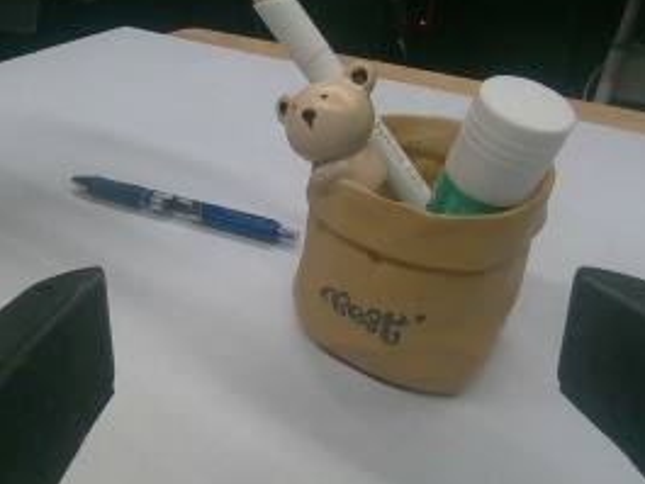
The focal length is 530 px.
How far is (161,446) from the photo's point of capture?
0.172 meters

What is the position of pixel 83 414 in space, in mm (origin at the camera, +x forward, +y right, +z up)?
(78, -37, -27)

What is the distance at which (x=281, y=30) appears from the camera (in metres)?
0.176

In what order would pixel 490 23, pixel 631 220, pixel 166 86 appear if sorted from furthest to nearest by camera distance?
pixel 490 23 → pixel 166 86 → pixel 631 220

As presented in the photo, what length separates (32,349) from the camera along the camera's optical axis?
66mm

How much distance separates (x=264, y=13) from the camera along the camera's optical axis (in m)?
0.175

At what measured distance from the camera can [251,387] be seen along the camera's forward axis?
194 millimetres

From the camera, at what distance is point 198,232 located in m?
0.277

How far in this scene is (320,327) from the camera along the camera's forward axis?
19.8 cm

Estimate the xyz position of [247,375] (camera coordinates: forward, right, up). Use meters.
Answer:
(0.199, -0.029, -0.051)

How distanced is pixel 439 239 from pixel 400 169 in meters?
0.045

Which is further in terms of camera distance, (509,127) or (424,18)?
(424,18)

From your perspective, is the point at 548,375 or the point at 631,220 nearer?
the point at 548,375

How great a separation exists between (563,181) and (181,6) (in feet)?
4.163

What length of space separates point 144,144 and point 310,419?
25.3 centimetres

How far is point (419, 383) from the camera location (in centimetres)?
18.6

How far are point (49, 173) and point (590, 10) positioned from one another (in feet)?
5.356

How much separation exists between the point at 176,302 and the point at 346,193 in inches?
4.27

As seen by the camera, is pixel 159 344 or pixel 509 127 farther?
pixel 159 344

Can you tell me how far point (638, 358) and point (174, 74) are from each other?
0.483m

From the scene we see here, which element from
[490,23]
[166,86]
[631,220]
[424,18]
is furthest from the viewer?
[424,18]

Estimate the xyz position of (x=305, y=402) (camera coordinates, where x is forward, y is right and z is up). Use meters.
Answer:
(0.189, -0.006, -0.058)

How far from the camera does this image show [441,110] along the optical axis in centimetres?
41.3
